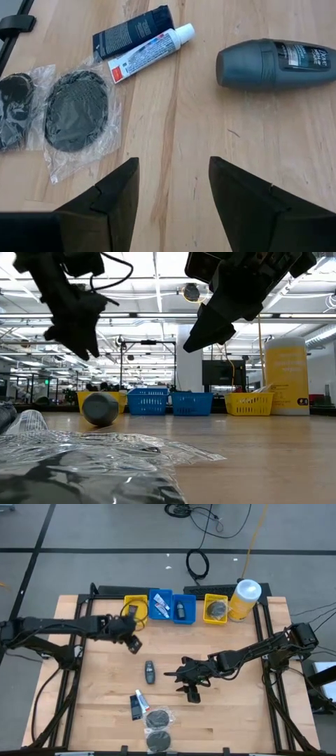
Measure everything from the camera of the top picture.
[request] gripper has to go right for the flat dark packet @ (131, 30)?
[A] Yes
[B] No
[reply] B
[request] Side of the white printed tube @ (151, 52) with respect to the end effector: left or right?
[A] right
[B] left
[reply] B
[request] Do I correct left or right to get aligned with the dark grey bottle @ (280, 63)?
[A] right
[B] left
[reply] A
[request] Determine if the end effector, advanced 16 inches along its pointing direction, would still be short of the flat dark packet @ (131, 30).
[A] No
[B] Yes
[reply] A
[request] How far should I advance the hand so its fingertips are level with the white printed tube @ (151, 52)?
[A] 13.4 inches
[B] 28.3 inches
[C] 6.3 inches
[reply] C
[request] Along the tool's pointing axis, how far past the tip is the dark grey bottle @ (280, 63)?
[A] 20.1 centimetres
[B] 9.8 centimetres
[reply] B
